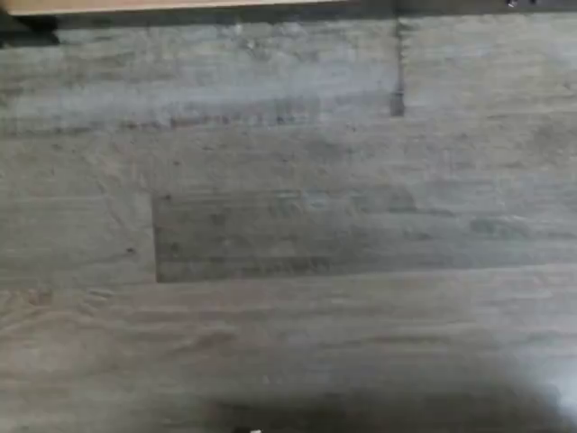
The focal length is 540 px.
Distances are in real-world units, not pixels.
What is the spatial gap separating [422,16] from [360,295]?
262mm

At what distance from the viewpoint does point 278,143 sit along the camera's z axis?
50.9cm

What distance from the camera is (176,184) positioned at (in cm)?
51.5

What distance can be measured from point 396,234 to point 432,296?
0.065 metres

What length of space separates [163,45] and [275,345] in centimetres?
30.0

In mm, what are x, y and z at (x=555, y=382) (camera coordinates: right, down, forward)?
(236, 142, 499)

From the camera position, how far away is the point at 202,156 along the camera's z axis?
513 mm

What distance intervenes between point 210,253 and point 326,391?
169 mm

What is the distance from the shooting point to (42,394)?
1.729 feet

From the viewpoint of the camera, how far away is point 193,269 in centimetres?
51.6

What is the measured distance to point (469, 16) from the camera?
19.66 inches

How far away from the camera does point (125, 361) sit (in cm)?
52.2

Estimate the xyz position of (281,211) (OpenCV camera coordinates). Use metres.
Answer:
(-0.014, -0.014, 0.510)

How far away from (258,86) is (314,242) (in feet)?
0.509

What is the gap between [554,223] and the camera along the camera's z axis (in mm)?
497

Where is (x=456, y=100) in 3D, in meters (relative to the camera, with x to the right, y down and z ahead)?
(0.147, -0.115, 0.501)

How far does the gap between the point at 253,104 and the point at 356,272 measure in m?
0.185

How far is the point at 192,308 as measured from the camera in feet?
1.694
